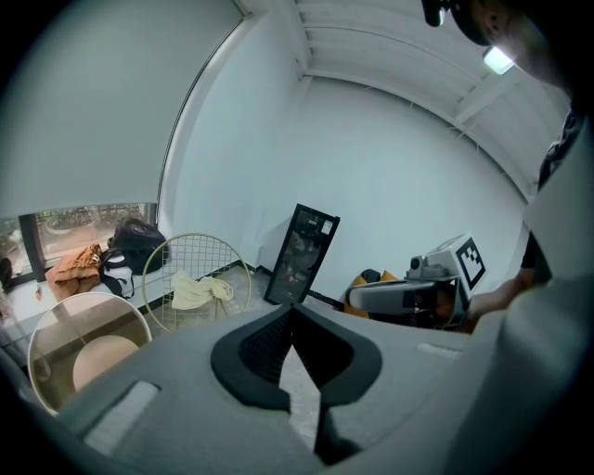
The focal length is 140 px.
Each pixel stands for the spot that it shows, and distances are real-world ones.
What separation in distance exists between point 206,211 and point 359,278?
1698mm

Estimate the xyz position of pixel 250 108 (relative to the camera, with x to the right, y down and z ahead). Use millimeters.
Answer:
(-383, -1109, 937)

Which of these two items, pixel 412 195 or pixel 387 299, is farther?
pixel 412 195

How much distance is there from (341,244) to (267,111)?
5.458 ft

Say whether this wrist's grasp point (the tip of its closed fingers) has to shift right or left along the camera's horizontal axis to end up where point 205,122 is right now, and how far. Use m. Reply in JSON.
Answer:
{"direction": "left", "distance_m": 0.586}

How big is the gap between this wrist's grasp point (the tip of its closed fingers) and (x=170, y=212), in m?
1.096

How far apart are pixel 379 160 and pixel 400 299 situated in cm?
174.9

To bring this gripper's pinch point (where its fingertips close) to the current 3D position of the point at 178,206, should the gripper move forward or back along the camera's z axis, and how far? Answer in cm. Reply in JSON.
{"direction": "forward", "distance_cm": 66.1}

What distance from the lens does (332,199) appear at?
1537mm

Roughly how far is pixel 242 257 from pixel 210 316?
2.981ft

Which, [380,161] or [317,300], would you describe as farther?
[317,300]

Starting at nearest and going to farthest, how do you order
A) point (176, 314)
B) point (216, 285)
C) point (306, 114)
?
point (216, 285) < point (176, 314) < point (306, 114)

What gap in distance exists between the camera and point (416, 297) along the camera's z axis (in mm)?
118

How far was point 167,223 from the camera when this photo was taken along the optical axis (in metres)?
0.793

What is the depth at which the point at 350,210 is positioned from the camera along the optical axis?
150.8 centimetres

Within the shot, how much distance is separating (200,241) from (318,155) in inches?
60.16

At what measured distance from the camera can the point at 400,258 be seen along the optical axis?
1.431m

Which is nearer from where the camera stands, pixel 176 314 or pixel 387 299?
pixel 387 299

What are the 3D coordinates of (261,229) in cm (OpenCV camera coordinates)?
(-42.6, -7.6, 177.8)

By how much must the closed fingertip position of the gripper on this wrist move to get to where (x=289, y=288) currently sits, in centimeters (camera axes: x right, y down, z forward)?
(-5.9, 47.2, 123.4)

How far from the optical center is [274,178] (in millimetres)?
1640

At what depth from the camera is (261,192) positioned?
1692 millimetres

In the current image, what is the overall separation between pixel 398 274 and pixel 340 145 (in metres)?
1.696

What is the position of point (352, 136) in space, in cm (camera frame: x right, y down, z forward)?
(67.3, -114.8, 136.1)

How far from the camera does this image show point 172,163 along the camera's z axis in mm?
706

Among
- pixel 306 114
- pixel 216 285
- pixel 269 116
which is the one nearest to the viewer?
pixel 216 285

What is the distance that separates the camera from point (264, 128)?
4.116 feet
